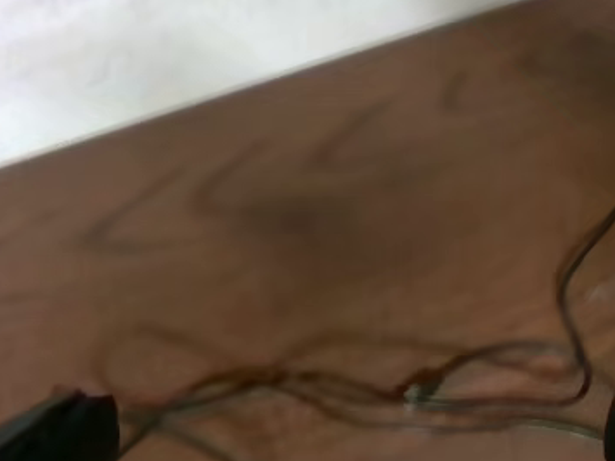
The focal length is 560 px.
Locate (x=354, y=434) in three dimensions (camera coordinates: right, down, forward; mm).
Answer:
(33, 140, 388)

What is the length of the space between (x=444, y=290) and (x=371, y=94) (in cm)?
20.3

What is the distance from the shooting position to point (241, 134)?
1.687 ft

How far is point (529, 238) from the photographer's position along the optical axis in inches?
17.39

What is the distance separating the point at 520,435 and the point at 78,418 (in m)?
0.359

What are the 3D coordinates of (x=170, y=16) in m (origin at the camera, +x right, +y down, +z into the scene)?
(-0.106, -0.168, 0.450)

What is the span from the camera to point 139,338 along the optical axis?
0.434m

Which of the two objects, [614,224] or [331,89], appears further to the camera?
[331,89]

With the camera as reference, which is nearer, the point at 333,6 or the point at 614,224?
the point at 614,224

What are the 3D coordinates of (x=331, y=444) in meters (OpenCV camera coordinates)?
(0.017, 0.146, 0.386)

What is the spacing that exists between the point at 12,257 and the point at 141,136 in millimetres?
145

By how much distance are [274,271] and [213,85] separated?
19.1 cm

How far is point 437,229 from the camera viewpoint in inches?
17.86

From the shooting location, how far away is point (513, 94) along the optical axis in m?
0.510

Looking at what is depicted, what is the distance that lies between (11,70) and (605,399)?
1.638 feet

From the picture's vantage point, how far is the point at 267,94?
1.750 ft

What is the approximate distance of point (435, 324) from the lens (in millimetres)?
417

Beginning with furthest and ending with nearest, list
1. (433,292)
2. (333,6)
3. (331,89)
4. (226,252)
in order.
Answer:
(331,89) → (333,6) → (226,252) → (433,292)

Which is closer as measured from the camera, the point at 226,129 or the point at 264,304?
the point at 264,304

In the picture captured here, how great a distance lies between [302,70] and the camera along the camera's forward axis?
0.544m

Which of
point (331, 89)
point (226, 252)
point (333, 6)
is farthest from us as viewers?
point (331, 89)

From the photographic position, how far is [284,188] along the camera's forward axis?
484mm

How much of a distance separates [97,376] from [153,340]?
0.045 meters
